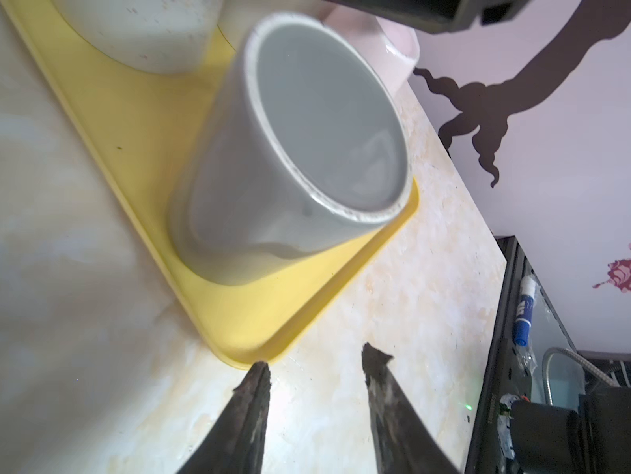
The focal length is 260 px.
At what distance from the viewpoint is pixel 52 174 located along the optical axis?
0.429ft

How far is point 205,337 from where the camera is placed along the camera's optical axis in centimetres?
14.3

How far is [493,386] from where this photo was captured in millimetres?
319

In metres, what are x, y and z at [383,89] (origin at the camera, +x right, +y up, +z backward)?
(0.028, 0.057, -0.107)

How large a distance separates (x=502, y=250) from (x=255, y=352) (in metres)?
0.504

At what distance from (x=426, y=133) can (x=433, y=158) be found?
3.9 centimetres

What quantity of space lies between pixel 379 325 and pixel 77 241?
0.715 ft

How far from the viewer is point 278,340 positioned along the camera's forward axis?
0.571ft

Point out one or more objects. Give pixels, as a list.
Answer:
- mug [260, 196]

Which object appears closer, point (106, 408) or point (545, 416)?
point (106, 408)

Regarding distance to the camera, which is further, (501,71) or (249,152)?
(501,71)

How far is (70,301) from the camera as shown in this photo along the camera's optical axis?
0.410ft

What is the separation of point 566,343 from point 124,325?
2.243ft

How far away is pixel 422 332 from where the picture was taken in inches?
10.75

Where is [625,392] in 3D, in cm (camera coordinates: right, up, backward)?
(27.0, -12.7, -23.6)

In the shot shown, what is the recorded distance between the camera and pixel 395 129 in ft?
0.353

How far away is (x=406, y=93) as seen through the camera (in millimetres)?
387

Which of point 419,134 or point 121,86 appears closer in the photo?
point 121,86
